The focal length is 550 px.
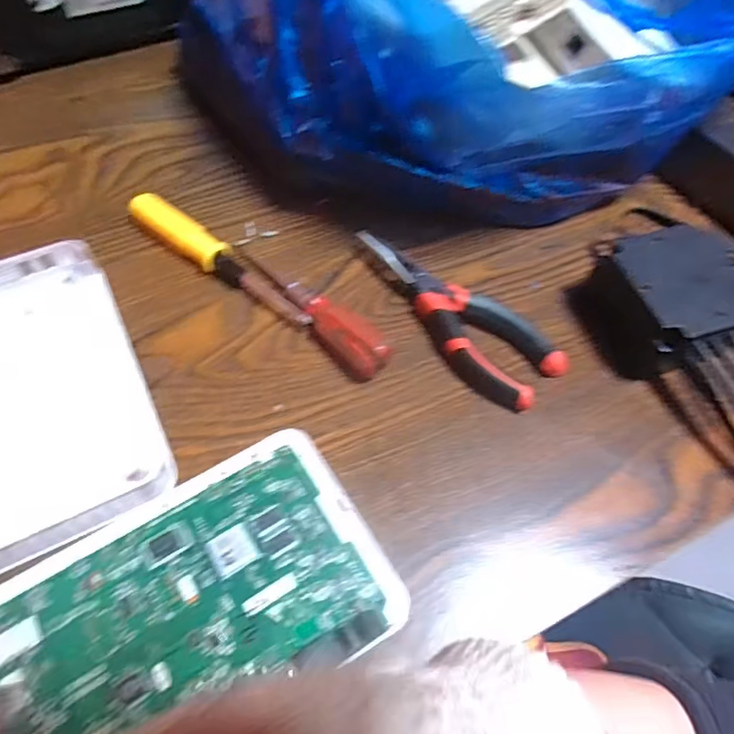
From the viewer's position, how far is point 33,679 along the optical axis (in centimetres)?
24.3

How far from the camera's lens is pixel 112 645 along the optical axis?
25.0 cm

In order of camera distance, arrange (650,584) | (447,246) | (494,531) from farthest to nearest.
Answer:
(650,584) → (447,246) → (494,531)

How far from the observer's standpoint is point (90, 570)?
0.266 metres

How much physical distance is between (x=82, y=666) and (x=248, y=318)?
206mm

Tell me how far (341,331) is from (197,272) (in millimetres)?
116

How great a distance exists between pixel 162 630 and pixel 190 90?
0.409 meters

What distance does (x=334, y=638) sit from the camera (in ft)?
0.829

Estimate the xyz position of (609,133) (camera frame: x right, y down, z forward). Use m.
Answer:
(0.152, -0.146, 0.343)

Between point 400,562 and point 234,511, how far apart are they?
9.0cm

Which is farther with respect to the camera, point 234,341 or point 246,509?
point 234,341

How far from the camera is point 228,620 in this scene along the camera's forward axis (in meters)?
0.258

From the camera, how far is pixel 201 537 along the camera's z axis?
0.274m

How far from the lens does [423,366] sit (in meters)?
0.344

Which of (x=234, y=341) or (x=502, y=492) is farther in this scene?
(x=234, y=341)

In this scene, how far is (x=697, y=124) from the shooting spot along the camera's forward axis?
39.8cm

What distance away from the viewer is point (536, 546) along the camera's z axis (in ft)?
0.963

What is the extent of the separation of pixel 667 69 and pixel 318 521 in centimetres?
32.9

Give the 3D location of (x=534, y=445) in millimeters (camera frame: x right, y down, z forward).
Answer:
(98, 46, 321)

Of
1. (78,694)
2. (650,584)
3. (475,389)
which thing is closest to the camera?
(78,694)

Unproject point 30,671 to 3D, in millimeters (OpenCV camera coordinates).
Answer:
(-150, 136, 244)

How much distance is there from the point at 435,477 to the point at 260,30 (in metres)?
0.328
